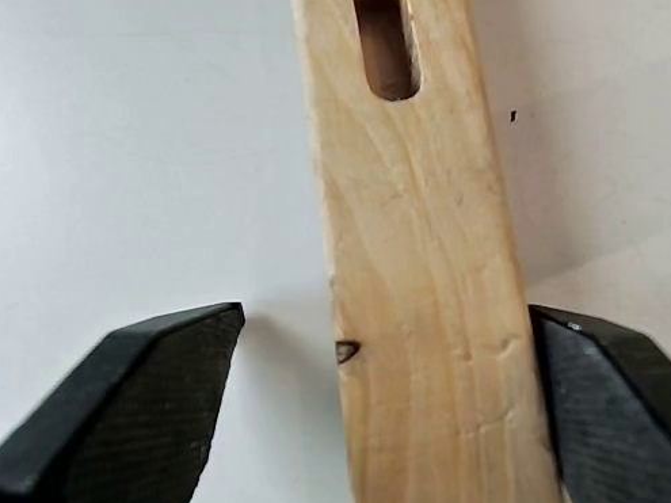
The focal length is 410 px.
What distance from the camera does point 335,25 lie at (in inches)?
3.38

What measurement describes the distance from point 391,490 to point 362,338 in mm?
27

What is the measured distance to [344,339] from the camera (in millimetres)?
75

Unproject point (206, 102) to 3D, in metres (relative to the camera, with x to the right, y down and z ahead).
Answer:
(-0.032, -0.038, 0.113)

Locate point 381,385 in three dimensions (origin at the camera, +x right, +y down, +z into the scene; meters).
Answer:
(0.008, 0.024, 0.072)

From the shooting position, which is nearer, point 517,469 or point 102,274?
point 517,469

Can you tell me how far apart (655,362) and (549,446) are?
0.079ft

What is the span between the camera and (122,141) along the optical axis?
0.371ft

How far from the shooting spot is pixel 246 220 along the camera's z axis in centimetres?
10.6

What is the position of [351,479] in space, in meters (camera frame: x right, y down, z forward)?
(0.003, 0.040, 0.069)

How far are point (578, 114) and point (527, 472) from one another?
8.9cm

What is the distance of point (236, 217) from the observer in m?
0.107

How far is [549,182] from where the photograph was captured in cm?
10.2

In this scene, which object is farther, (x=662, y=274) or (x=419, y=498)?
(x=662, y=274)

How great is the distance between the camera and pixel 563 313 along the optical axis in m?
0.075

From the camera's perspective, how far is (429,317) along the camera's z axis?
74mm

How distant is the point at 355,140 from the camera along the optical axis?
0.081 metres

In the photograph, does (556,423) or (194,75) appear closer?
(556,423)

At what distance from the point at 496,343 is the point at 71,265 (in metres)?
0.102

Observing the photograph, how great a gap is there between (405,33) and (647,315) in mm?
86

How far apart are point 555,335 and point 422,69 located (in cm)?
5.7
